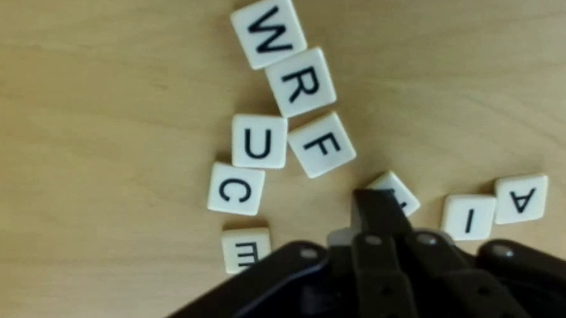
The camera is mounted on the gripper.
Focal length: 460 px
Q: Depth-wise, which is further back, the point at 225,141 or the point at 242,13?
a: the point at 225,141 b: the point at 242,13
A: a
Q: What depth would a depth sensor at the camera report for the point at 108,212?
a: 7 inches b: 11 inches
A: a
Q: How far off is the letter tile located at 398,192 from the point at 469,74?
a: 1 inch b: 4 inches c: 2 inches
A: c
